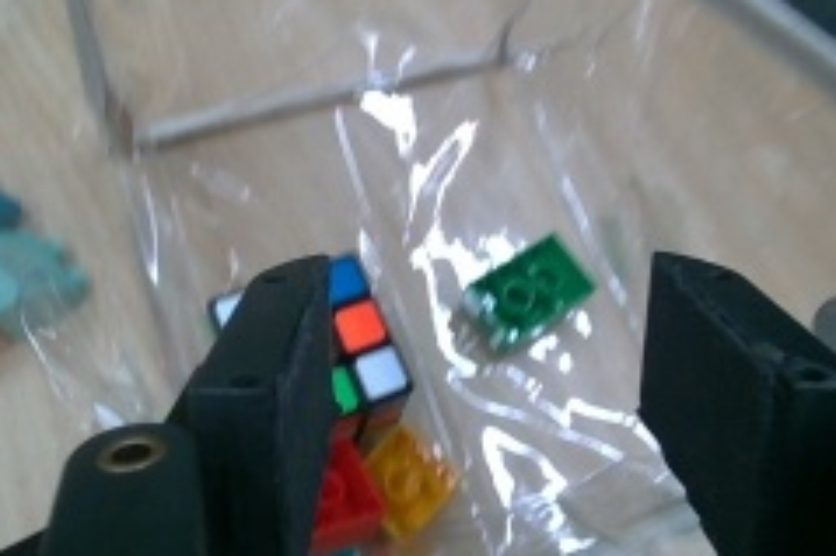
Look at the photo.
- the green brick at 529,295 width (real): 1.3 inches
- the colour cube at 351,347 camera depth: 10.3 inches
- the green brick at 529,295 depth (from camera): 12.5 inches
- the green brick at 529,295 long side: 2.3 inches
